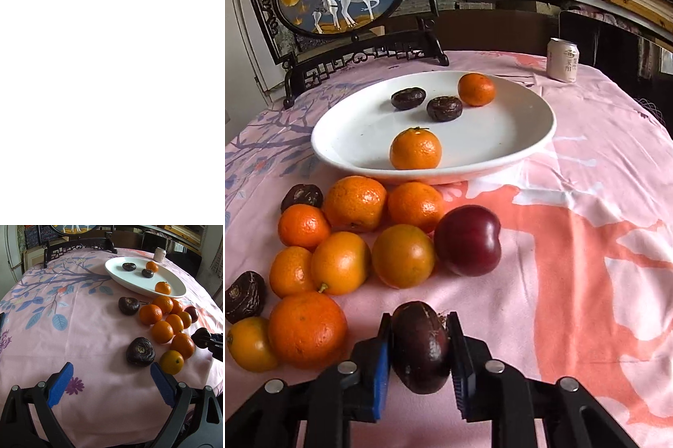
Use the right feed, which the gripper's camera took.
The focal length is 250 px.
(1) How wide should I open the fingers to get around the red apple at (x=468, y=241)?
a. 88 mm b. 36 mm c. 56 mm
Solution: b
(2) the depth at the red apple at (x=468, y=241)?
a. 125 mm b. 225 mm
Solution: a
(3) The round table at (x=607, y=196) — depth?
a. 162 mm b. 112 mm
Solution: a
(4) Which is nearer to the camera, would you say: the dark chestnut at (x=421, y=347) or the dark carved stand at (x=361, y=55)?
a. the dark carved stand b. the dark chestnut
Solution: b
